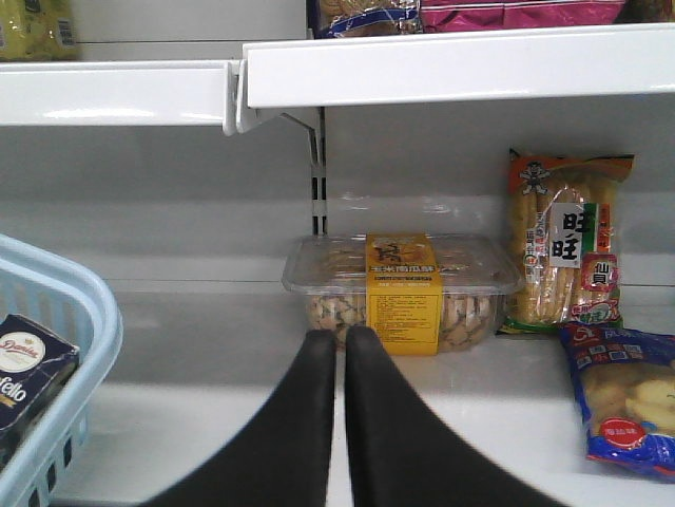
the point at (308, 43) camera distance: 0.248 m.
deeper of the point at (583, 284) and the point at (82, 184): The point at (82, 184).
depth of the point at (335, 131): 0.620 m.
